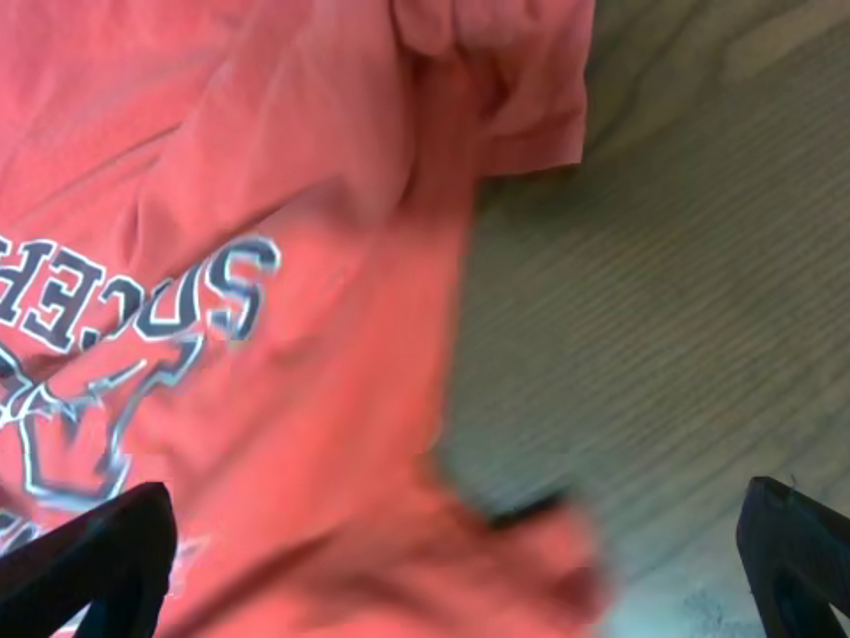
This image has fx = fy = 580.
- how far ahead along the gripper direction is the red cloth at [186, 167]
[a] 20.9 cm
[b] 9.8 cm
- a
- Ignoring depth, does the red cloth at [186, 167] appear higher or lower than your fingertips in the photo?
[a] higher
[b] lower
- a
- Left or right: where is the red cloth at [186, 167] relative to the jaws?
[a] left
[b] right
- a
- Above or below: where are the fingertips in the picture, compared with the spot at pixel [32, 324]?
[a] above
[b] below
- b
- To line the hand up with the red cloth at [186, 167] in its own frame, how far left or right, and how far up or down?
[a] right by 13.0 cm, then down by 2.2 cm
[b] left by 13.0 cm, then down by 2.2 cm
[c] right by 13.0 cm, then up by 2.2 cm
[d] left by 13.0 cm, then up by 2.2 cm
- d
